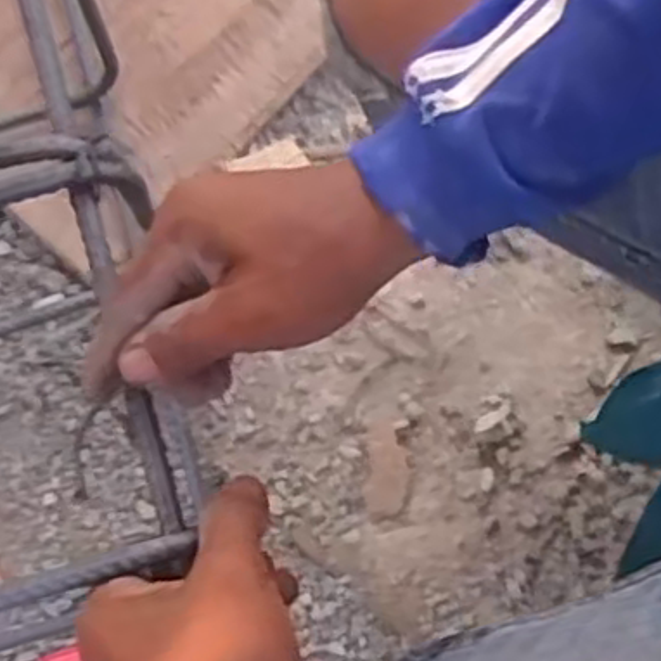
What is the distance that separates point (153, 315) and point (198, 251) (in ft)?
0.11

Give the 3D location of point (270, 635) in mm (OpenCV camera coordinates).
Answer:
(-20, 102, 354)

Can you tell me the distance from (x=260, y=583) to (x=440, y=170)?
155 mm

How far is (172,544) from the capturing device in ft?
1.30

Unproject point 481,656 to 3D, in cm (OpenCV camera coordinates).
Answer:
(5.5, 12.0, 39.4)

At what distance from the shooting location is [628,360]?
735 mm

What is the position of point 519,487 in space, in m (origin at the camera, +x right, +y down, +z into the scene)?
(0.123, 0.102, 0.704)

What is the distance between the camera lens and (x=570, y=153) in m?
0.38

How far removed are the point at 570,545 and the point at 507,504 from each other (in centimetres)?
4.7

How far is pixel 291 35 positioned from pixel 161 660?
52.5cm

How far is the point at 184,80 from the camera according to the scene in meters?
0.74

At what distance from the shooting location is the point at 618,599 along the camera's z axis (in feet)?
1.33

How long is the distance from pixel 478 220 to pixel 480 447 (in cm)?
33.7

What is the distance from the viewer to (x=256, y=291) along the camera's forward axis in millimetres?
378

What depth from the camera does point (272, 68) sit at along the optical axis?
0.76m

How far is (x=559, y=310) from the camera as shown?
73.7 cm

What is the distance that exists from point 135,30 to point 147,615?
1.642ft

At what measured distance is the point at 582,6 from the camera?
1.213ft
